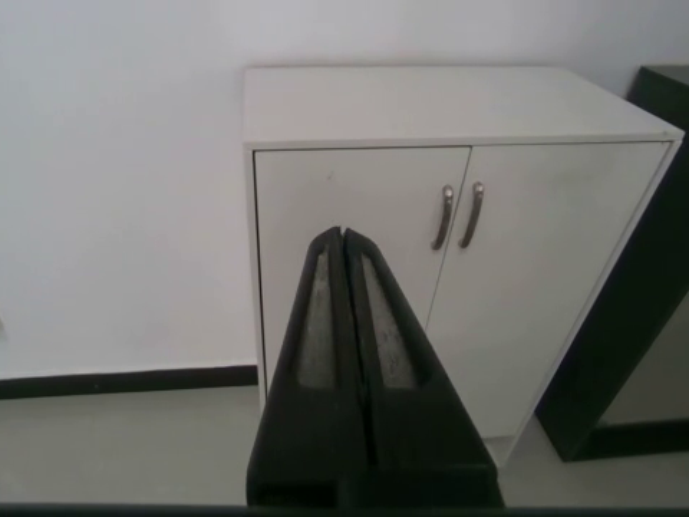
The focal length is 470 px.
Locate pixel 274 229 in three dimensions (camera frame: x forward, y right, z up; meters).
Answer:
(0.592, -0.089, 0.037)

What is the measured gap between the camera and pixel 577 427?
1.106m

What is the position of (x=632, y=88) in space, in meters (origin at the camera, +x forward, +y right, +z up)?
(0.912, 0.525, 0.312)

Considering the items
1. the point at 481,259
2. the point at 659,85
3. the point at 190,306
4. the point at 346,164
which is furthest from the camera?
the point at 190,306

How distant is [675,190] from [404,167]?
1.775 ft

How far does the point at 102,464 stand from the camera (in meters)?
1.047

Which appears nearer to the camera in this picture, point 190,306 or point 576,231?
point 576,231

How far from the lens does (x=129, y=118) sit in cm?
78.2

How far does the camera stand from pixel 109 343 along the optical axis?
1085 millimetres

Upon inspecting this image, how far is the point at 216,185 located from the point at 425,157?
45.9cm

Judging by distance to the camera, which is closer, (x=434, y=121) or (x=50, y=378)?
(x=434, y=121)

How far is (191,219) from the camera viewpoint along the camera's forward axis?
0.918 m

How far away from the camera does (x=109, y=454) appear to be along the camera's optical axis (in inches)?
41.93

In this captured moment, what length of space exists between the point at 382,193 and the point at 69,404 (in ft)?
3.363

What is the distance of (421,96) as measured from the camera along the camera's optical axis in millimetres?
682

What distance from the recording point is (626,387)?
993 mm

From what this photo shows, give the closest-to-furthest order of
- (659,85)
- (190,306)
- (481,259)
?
(481,259) → (659,85) → (190,306)

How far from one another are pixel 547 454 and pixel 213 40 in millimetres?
1217

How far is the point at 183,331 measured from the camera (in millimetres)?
1104

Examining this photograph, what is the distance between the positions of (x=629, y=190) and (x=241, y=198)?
0.627m

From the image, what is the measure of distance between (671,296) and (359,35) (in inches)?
27.09

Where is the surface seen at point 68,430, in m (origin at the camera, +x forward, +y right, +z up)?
(1.093, -0.678, -0.421)
